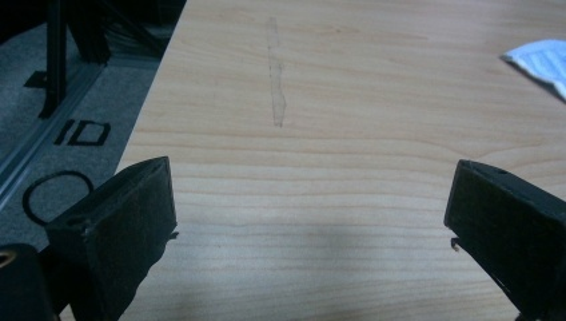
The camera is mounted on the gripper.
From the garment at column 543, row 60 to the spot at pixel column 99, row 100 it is 1179 millimeters.
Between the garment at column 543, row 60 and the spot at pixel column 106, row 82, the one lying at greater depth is the spot at pixel column 106, row 82.
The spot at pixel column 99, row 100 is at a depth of 1024 millimeters.
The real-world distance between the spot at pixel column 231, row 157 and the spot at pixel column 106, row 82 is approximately 1171 millimeters.
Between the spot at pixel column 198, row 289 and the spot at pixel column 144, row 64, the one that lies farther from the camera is the spot at pixel column 144, row 64.
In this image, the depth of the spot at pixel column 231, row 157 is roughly 157 millimeters.
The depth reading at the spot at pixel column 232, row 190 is 143 millimeters.
